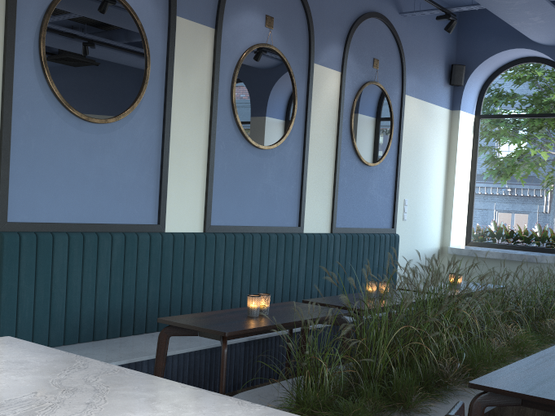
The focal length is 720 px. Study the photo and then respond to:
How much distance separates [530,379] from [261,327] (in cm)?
142

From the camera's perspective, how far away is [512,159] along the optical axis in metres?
9.01

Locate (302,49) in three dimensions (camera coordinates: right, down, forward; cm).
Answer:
(22, -139, 640)

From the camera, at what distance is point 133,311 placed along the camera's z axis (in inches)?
192

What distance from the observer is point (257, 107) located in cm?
592

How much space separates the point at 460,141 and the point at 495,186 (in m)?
0.74

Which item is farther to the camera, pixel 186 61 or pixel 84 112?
pixel 186 61

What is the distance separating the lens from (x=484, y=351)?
4.04 m

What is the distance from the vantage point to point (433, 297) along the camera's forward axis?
13.6ft

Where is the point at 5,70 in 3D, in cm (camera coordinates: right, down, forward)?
(-152, -77, 411)

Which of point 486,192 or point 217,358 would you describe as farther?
point 486,192

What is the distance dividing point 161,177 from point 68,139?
2.64 ft

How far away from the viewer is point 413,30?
8.04 meters

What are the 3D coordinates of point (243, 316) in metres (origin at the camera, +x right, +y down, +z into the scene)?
(-0.20, 0.62, 4.11)

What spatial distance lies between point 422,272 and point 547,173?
1.95m

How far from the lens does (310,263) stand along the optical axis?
6.55 meters

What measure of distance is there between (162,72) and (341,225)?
2.70 meters

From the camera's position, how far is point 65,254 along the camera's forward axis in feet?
14.5

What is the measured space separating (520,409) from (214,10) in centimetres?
351

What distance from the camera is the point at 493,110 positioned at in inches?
361

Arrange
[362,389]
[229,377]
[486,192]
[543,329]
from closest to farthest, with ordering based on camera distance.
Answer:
[362,389], [229,377], [543,329], [486,192]

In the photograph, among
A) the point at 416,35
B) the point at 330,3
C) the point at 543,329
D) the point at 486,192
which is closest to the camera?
the point at 543,329

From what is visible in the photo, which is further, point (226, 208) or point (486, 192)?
point (486, 192)
